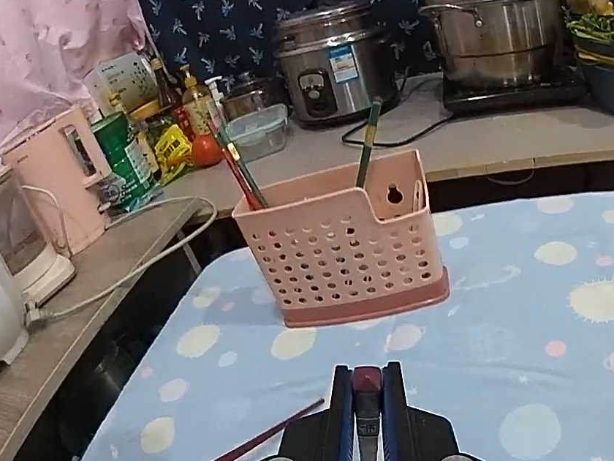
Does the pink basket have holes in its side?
Yes, rows of holes
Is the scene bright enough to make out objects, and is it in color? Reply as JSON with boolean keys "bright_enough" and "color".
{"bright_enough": true, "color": true}
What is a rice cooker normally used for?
Cooking rice
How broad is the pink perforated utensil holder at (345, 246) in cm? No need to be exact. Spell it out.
eighteen centimetres
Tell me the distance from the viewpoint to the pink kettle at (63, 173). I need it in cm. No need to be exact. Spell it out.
sixty-eight centimetres
